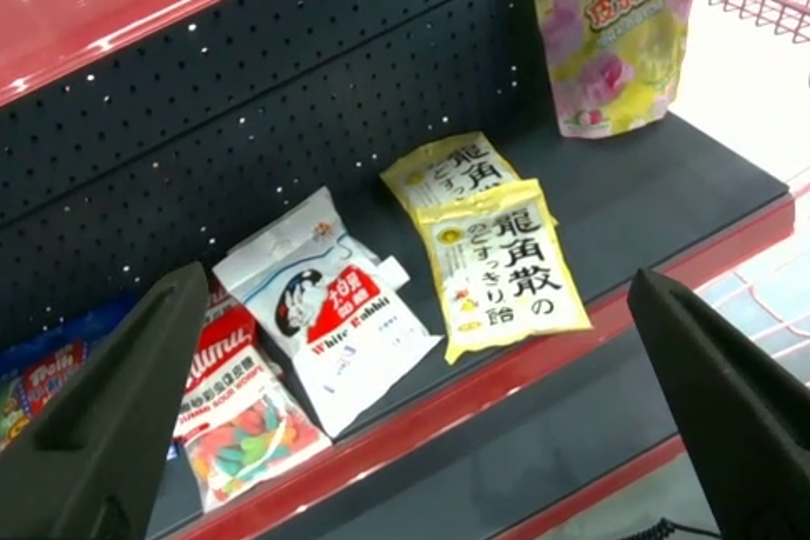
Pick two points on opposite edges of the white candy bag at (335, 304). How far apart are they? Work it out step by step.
Actual size ≈ 11.9 cm
Edges: (280, 346), (378, 272)
Apparent size = √((378 − 280)² + (346 − 272)²) = 123 px
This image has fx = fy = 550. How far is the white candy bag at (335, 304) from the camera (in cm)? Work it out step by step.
Depth = focal length × actual size ÷ apparent size = 550 × 11.9 ÷ 123 = 53.2 cm
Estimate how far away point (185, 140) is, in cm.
54.8
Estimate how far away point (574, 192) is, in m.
0.594
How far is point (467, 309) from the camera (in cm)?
51.2
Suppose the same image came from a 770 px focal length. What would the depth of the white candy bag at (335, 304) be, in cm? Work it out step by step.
Depth = focal length × actual size ÷ apparent size = 770 × 11.9 ÷ 123 = 74.5 cm
